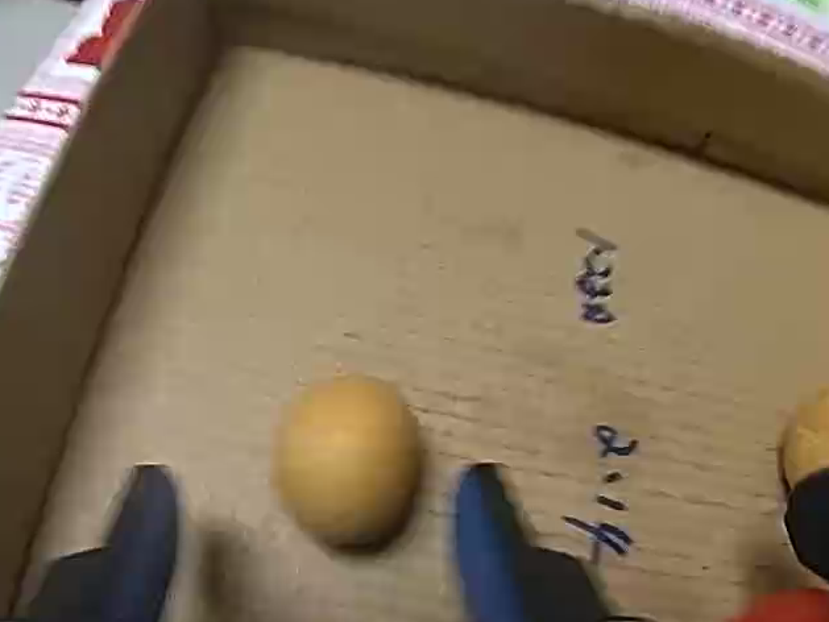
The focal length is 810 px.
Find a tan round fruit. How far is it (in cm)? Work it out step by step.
Pixel: (351, 439)
Edges: (347, 376), (347, 548)
Apparent span = 548 - 376 = 172 px
Physical span ≈ 2.9 cm
Distance = focal length * physical span / apparent span = 810 * 2.9 / 172 = 13.7 cm
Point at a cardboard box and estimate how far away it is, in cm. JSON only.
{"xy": [336, 153], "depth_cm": 18.2}
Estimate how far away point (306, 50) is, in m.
0.193
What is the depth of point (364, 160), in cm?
18.2
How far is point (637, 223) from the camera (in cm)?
17.8
